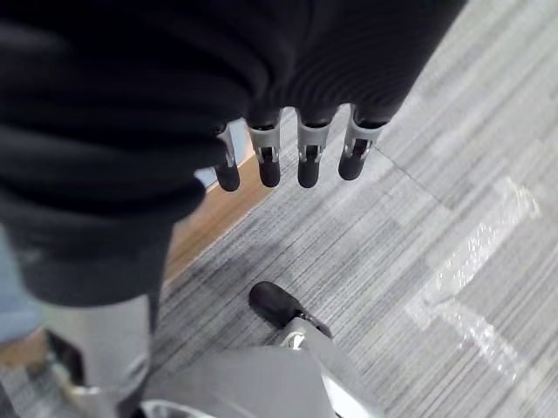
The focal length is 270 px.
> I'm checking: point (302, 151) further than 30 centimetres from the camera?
no
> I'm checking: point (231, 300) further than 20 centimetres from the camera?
yes
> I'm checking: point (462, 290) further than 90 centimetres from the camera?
no
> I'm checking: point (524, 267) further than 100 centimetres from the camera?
no
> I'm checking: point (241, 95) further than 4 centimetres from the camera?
yes
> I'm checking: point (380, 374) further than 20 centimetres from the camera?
yes
